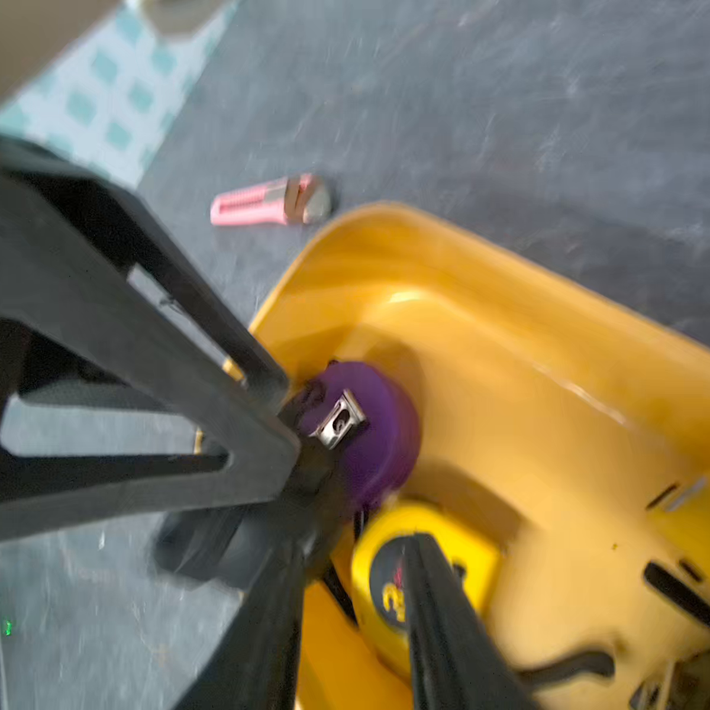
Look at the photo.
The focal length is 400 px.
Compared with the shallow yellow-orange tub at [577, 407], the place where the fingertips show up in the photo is lower.
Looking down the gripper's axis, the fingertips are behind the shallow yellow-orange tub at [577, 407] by 8.5 centimeters.
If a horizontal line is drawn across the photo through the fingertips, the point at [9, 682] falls below it.
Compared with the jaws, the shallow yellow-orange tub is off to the right.
